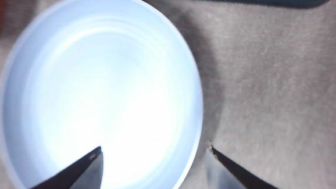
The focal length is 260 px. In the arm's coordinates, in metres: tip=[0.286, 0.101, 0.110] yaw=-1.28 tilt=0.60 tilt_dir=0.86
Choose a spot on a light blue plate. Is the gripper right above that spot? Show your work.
Light blue plate: pixel (34, 104)
Going straight down, the gripper lands at: (189, 155)
Offset right in the image ≈ -0.166 m
Offset up in the image ≈ 0.045 m
Image right, in the arm's axes = (cos(yaw), sin(yaw)) = (cos(-1.28), sin(-1.28)) = (0.287, -0.958)
Image up, in the arm's axes = (-sin(yaw), cos(yaw)) = (0.958, 0.287)
Move = offset right × image right + offset up × image up = -0.166 × (0.287, -0.958) + 0.045 × (0.958, 0.287) = (-0.005, 0.172) m
Goal = tip + move = (0.286, 0.101) + (-0.005, 0.172) = (0.281, 0.273) m
Distance to move = √((-0.005)² + 0.172²) = 0.172 m
Lined up (within 0.02 m)? 0.172 ≥ 0.02, so no
